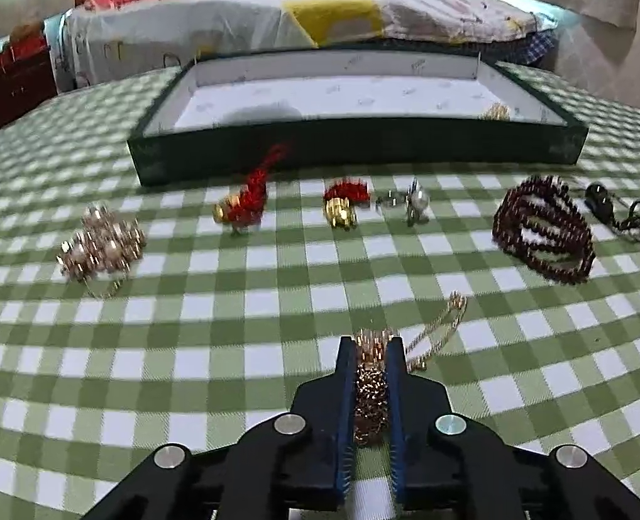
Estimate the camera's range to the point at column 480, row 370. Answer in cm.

13.7 centimeters

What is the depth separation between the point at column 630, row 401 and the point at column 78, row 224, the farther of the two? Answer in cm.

9.9 centimeters

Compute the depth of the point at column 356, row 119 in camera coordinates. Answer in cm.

22.3 centimeters

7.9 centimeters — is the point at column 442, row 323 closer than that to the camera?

no

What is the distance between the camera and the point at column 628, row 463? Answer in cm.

9.6 centimeters

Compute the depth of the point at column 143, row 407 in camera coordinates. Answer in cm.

12.9 centimeters

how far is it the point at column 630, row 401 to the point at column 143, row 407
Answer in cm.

19.6 centimeters

